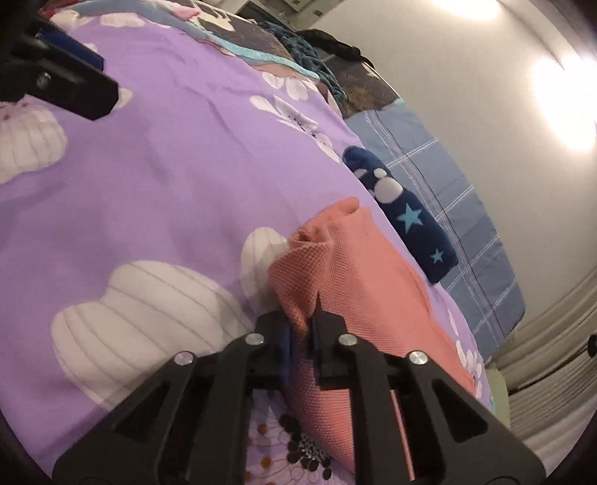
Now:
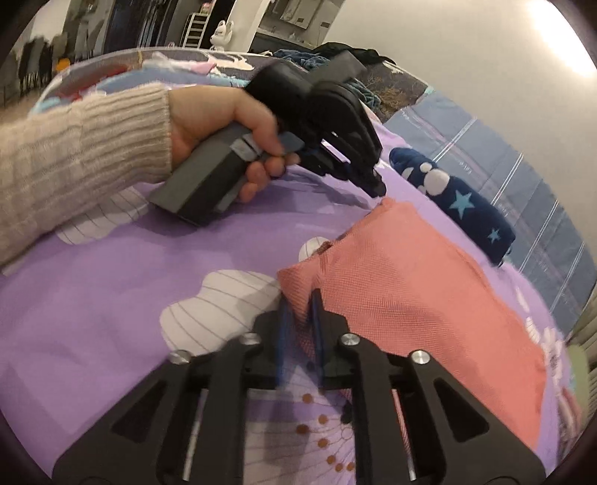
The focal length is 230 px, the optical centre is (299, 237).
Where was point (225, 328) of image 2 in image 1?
[139, 352]
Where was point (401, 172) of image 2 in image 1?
[353, 171]
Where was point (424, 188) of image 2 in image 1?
[373, 193]
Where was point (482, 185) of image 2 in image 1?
[426, 202]
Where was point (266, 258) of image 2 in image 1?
[199, 249]
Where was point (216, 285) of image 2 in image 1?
[126, 286]
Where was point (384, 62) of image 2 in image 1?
[364, 63]
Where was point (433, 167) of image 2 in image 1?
[387, 175]
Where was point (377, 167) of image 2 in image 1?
[332, 160]
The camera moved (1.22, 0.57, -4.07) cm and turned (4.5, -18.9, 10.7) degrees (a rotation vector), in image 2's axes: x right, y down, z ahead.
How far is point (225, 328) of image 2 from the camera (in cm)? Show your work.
In image 1: (139, 352)
Lens distortion: too large to triangulate
Depth: about 10.9 cm
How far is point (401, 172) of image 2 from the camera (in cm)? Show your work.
In image 1: (353, 171)
Lens distortion: too large to triangulate
Depth: about 49.8 cm
